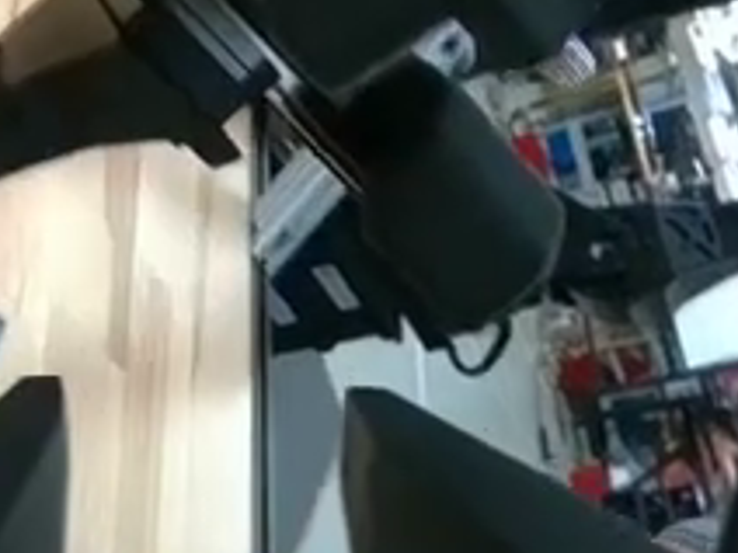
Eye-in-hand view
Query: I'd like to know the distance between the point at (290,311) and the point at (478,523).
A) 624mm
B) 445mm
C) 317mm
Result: A
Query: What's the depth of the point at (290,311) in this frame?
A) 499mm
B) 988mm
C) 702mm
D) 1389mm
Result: C
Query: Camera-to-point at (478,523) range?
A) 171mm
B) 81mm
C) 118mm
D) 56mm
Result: B
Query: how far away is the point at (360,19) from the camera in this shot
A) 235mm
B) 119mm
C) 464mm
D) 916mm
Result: B
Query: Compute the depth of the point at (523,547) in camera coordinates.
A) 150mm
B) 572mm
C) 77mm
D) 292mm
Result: C
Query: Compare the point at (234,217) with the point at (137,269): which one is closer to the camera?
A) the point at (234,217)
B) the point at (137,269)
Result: B
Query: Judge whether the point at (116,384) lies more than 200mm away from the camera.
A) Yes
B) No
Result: A
